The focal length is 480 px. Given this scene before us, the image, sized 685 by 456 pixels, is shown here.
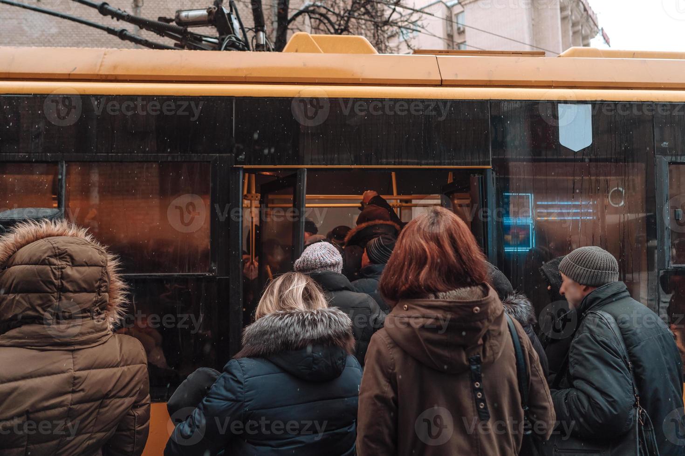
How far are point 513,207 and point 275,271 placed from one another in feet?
6.42

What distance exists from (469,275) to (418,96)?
2.21 metres

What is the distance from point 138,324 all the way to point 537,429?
98.1 inches

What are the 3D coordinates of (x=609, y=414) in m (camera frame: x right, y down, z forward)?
(1.17, 0.82, 2.11)

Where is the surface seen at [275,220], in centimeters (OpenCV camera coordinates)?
(-54, -6, 388)

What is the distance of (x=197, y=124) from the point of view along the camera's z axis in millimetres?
3320

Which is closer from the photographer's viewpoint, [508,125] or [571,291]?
[571,291]

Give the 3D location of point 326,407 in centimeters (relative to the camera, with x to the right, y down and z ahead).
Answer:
(-6, 69, 186)

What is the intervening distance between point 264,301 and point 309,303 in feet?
0.64

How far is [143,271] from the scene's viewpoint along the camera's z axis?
3191 millimetres

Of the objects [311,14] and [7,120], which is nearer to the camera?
[7,120]

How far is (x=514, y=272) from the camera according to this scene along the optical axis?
3412mm

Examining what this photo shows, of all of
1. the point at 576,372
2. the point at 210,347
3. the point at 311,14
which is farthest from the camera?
the point at 311,14

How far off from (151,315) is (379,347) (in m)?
2.13

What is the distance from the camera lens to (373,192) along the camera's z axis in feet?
17.9

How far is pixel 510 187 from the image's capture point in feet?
11.4

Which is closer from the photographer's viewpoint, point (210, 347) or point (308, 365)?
point (308, 365)

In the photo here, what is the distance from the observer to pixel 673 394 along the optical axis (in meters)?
2.25

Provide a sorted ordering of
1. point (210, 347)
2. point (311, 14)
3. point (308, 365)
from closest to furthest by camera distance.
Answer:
point (308, 365), point (210, 347), point (311, 14)

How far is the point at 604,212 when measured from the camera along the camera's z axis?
3.49m

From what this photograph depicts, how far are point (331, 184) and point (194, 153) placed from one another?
2.85 m

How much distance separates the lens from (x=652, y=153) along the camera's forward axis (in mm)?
3506

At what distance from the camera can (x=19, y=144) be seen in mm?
3201
